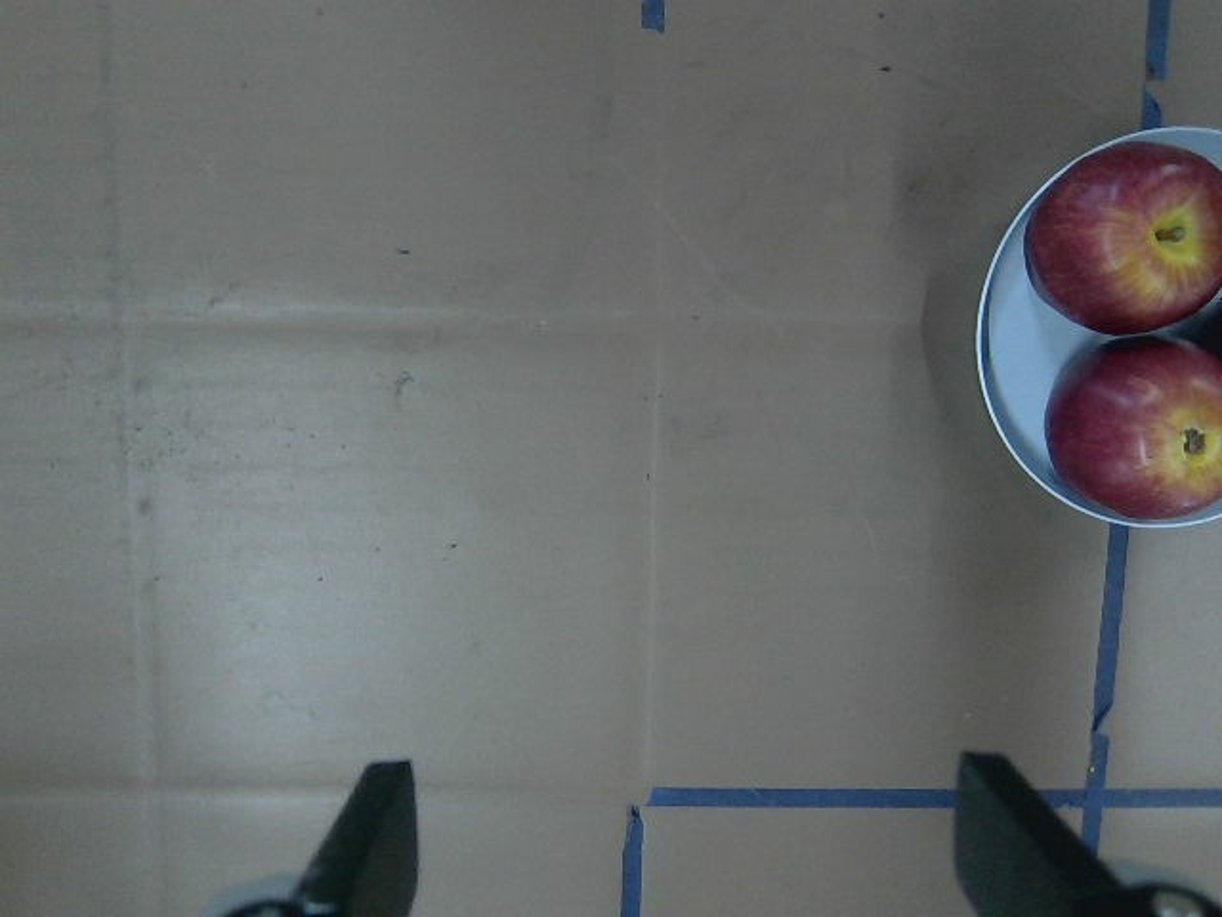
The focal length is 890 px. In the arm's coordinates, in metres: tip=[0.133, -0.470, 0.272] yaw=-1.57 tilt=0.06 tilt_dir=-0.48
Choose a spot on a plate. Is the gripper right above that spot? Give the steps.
Plate: pixel (1024, 339)
Where the gripper would land: (630, 550)
Error right in the picture ≈ 0.187 m
Error up in the picture ≈ 0.098 m
Picture right, in the arm's axes = (cos(yaw), sin(yaw)) = (cos(-1.57), sin(-1.57)) = (0.001, -1.000)
Picture up, in the arm's axes = (-sin(yaw), cos(yaw)) = (1.000, 0.001)
Move = error right × picture right + error up × picture up = 0.187 × (0.001, -1.000) + 0.098 × (1.000, 0.001) = (0.098, -0.187) m
Target = tip + move = (0.133, -0.470) + (0.098, -0.187) = (0.231, -0.657) m
Length of the move = √(0.098² + (-0.187)²) = 0.211 m
Lined up (within 0.02 m)? 0.211 ≥ 0.02, so no
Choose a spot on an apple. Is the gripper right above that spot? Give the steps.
Apple: pixel (1121, 239)
Where the gripper would land: (630, 550)
Error right in the picture ≈ 0.196 m
Error up in the picture ≈ 0.132 m
Picture right, in the arm's axes = (cos(yaw), sin(yaw)) = (cos(-1.57), sin(-1.57)) = (0.001, -1.000)
Picture up, in the arm's axes = (-sin(yaw), cos(yaw)) = (1.000, 0.001)
Move = error right × picture right + error up × picture up = 0.196 × (0.001, -1.000) + 0.132 × (1.000, 0.001) = (0.132, -0.196) m
Target = tip + move = (0.133, -0.470) + (0.132, -0.196) = (0.265, -0.666) m
Length of the move = √(0.132² + (-0.196)²) = 0.236 m
Lined up (within 0.02 m)? 0.236 ≥ 0.02, so no
